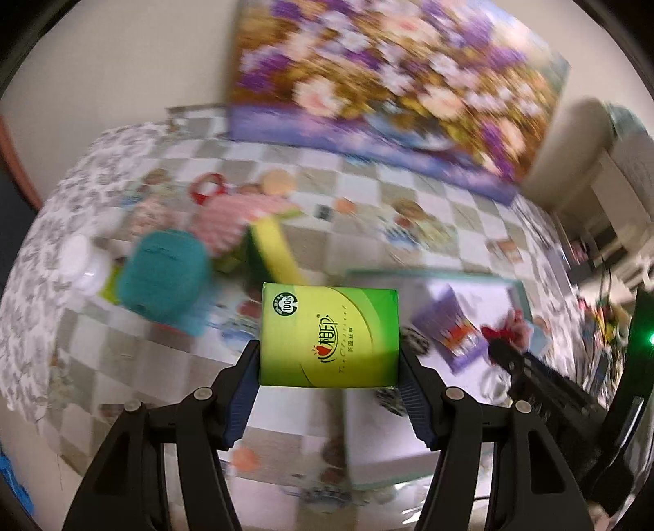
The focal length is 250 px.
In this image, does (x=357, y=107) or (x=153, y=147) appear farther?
(x=153, y=147)

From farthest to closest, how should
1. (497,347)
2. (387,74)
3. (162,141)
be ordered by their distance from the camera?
1. (162,141)
2. (387,74)
3. (497,347)

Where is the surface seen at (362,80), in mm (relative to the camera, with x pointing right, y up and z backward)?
(57, 316, -300)

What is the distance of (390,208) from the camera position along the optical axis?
0.360 metres

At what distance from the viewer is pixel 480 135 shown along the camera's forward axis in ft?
1.093

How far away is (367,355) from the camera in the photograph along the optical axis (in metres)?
0.106

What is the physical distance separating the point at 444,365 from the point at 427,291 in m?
0.097

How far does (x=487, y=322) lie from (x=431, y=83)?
38.2cm

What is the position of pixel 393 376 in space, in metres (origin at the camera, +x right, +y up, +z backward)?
(0.030, -0.043, -0.105)

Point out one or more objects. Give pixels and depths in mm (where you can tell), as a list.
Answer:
- teal box [163,278]: 177 mm
- green tissue pack [330,336]: 107 mm
- teal-rimmed white tray [517,286]: 314 mm
- red ring [208,188]
- white lidded jar [83,262]
- pink striped cloth [232,217]: 215 mm

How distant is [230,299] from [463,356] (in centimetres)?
27.5

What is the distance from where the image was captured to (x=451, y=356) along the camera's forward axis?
25.5cm

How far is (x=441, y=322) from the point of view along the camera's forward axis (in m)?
0.261

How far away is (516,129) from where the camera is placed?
30.2 cm

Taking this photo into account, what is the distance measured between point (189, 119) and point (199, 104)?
1.79 inches

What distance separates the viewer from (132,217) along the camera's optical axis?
0.967 ft

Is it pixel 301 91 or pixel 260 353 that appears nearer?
pixel 260 353

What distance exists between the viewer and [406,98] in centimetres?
31.3
